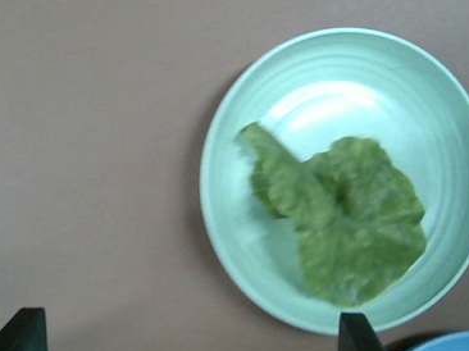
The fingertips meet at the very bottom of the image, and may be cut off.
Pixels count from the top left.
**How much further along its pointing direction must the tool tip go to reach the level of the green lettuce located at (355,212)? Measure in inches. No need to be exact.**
7 in

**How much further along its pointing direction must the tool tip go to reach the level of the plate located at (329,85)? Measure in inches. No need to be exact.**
7 in

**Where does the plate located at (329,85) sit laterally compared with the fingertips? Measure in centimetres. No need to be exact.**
8 cm right

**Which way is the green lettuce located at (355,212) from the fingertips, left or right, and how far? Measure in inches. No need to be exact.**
4 in right

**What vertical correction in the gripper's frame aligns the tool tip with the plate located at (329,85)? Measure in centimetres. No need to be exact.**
9 cm up

